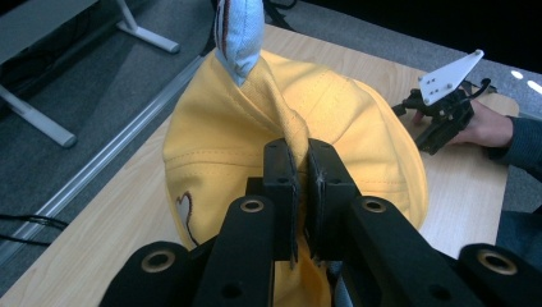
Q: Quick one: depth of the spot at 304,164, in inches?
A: The spot at 304,164 appears at a camera distance of 4.0 in.
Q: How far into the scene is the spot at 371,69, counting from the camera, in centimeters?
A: The spot at 371,69 has a depth from the camera of 60.7 cm.
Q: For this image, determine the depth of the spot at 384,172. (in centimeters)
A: From where the picture was taken, the spot at 384,172 is about 13.0 cm away.
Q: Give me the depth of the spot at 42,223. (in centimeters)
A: In this image, the depth of the spot at 42,223 is roughly 110.2 cm.
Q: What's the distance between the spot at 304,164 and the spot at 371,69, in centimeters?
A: Measured in 3D, the distance from the spot at 304,164 to the spot at 371,69 is 57.6 cm.
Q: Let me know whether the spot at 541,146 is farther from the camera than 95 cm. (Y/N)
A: N.
